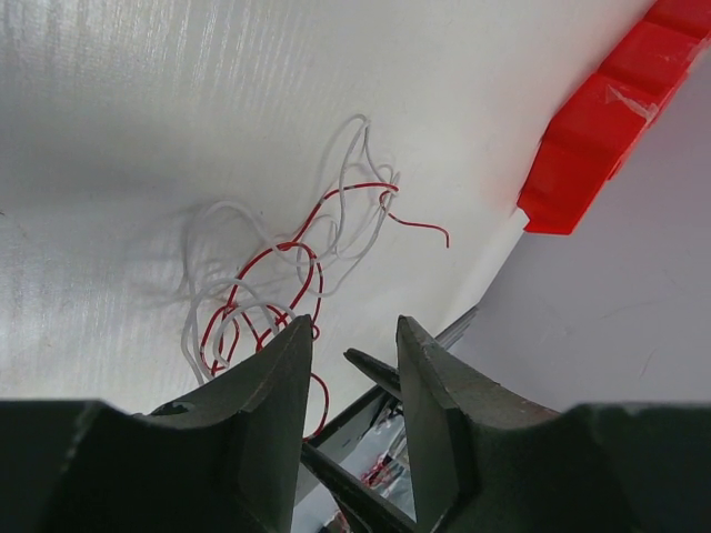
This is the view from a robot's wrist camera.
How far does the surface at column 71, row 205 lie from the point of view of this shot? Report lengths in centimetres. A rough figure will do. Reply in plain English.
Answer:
10cm.
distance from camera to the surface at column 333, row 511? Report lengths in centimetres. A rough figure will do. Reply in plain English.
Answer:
Somewhere near 92cm.
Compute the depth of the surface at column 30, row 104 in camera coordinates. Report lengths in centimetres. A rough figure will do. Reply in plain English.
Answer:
8cm or so.
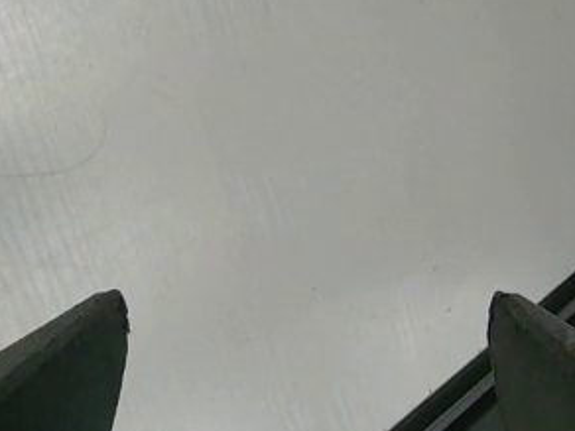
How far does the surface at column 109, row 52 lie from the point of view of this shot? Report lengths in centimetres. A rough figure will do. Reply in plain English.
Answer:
27cm.
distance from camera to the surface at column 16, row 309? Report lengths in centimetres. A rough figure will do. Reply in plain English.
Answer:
Somewhere near 27cm.
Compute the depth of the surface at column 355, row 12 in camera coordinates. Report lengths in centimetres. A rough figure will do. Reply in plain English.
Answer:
34cm or so.
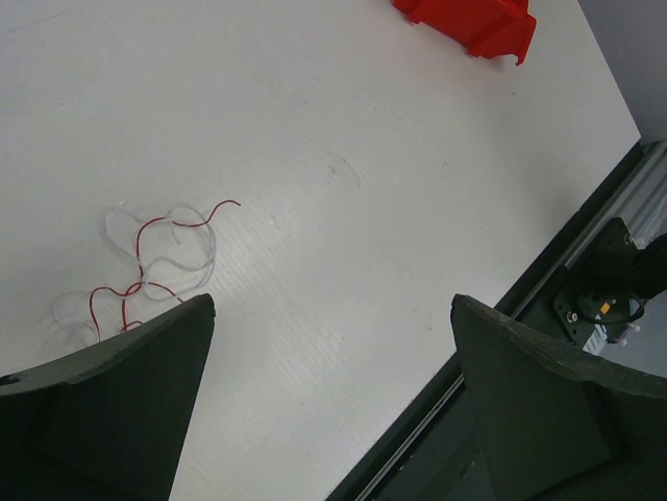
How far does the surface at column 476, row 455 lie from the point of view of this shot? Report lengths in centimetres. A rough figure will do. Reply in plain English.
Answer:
44cm.
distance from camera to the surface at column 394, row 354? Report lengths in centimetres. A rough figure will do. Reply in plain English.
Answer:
Somewhere near 41cm.
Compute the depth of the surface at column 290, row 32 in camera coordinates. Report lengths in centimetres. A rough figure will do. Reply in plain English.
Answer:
38cm or so.
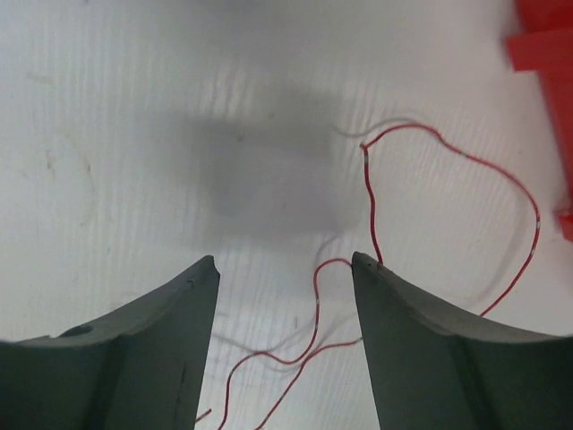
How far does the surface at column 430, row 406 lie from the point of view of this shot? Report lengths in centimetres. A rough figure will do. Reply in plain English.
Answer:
7cm.
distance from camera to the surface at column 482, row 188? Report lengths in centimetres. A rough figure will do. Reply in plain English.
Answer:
Somewhere near 16cm.
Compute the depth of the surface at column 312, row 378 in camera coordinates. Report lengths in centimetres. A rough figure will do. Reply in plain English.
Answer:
20cm or so.
